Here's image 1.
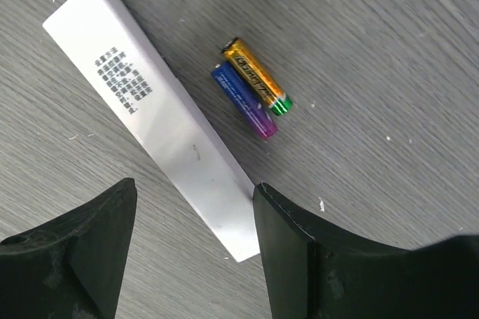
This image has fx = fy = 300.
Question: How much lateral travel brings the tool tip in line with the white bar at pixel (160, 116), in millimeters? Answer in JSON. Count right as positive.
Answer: {"right_mm": -14}

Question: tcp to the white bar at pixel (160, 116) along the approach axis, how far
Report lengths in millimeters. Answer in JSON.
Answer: {"answer_mm": 15}

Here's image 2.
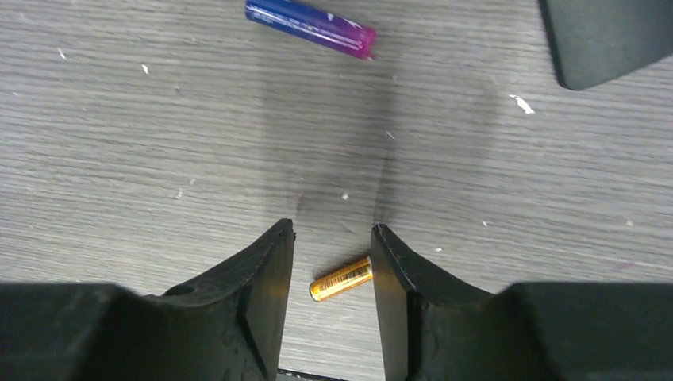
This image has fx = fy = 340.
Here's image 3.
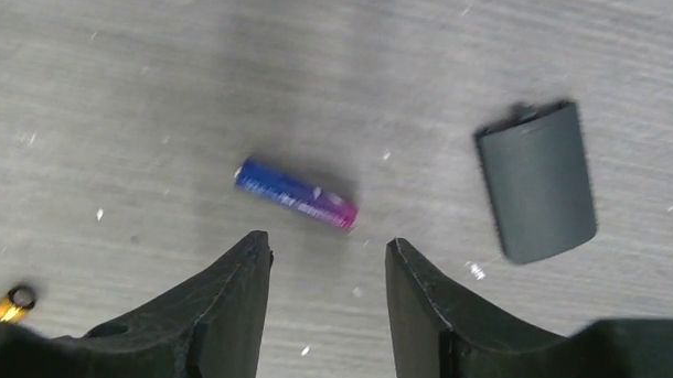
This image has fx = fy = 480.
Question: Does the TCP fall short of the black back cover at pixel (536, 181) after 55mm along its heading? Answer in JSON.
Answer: {"answer": false}

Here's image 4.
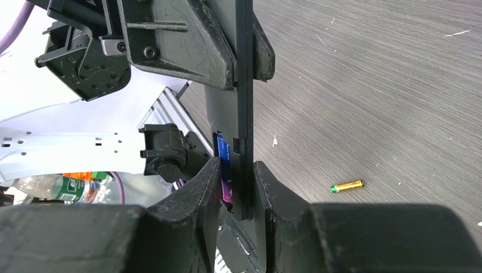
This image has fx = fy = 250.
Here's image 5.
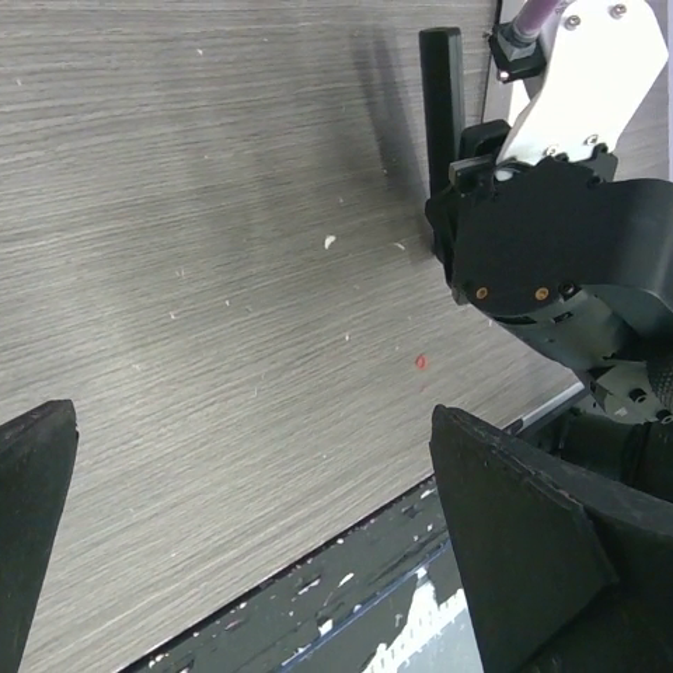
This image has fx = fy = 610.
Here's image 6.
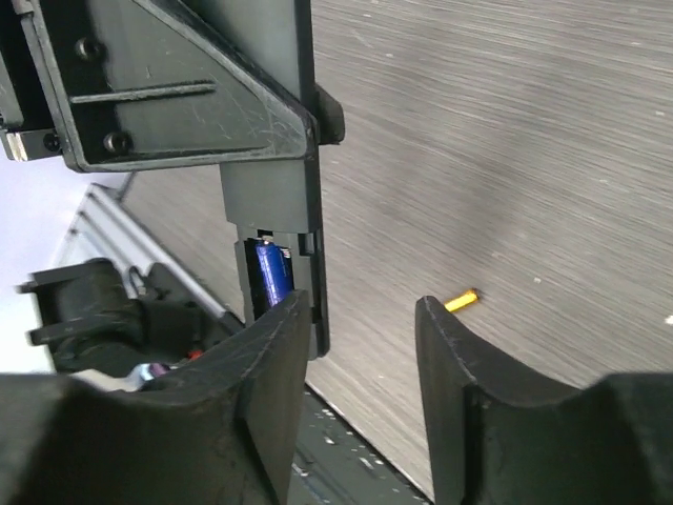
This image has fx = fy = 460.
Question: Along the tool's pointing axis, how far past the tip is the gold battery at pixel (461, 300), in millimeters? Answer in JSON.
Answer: {"answer_mm": 100}

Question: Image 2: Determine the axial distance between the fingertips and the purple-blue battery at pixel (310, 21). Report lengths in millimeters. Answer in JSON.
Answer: {"answer_mm": 31}

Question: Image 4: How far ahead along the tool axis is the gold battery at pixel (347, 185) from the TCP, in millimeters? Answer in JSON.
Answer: {"answer_mm": 81}

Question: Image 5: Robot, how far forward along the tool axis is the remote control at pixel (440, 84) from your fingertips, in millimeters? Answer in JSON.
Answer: {"answer_mm": 218}

